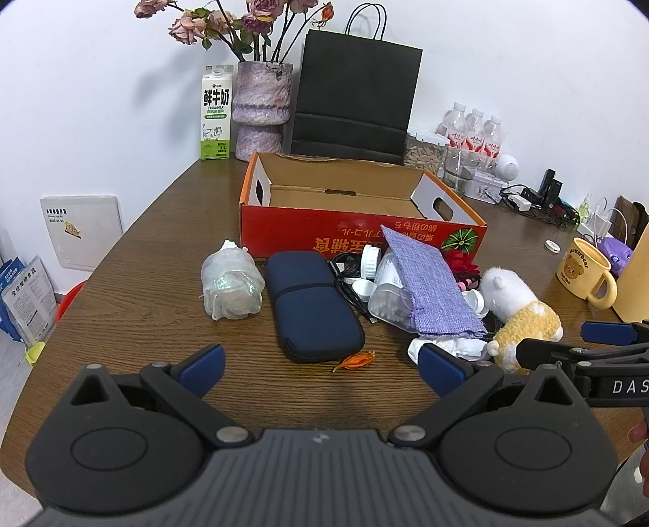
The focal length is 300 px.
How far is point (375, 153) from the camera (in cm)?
65.3
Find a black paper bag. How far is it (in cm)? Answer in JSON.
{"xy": [353, 93], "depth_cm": 57.5}
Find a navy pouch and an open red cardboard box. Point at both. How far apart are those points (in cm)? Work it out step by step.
Navy pouch: at (312, 304), depth ≈ 27.6 cm
Open red cardboard box: at (357, 239), depth ≈ 36.4 cm
Offset in the image plane ≈ 8.5 cm
Depth offset = 36.4 − 27.6 = 8.8 cm
Total distance = √(offset in the image plane² + depth offset²) = √(8.5² + 8.8²) = 12.2 cm
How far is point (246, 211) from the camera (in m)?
0.32
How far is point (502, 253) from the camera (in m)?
0.48
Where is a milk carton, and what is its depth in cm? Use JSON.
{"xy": [217, 118], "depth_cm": 60.9}
